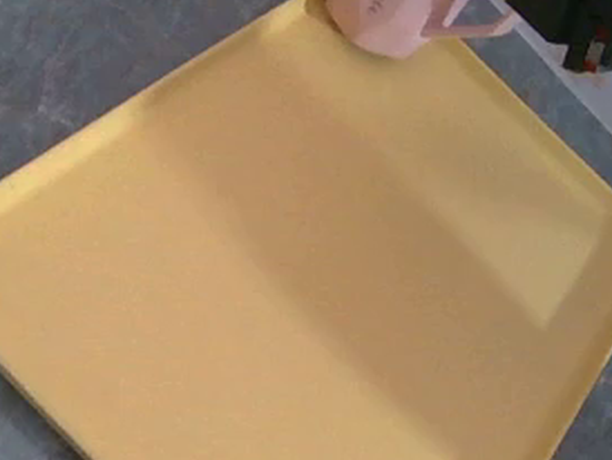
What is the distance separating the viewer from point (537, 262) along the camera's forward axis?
0.529 meters

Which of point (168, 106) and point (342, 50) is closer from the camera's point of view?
point (168, 106)

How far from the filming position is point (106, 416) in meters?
0.347

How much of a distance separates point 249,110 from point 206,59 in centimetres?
3.5

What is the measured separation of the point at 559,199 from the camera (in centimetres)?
57.1

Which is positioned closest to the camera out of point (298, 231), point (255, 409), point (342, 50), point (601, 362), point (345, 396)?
point (255, 409)

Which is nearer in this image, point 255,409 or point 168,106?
point 255,409

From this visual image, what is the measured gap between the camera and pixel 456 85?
579 millimetres

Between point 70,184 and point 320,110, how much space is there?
6.44 inches

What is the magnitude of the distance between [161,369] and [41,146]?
121 millimetres

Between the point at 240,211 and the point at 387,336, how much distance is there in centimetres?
9.7

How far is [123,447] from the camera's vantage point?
1.128 feet

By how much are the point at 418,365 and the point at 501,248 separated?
0.358ft

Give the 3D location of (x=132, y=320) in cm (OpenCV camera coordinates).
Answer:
(-7.6, 3.9, 37.8)

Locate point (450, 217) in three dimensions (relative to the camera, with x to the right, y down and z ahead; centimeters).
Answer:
(8.0, -0.6, 51.3)

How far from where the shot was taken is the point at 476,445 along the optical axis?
435 millimetres

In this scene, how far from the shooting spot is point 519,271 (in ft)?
1.699

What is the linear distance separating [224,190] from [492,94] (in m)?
0.223

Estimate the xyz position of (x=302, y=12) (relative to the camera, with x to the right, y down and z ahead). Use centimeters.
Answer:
(-0.3, -12.7, 54.2)

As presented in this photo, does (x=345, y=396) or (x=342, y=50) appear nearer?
(x=345, y=396)

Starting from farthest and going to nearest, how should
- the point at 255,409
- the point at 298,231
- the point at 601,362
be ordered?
the point at 601,362 → the point at 298,231 → the point at 255,409

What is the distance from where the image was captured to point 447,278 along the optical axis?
487 mm

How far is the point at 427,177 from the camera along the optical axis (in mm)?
522
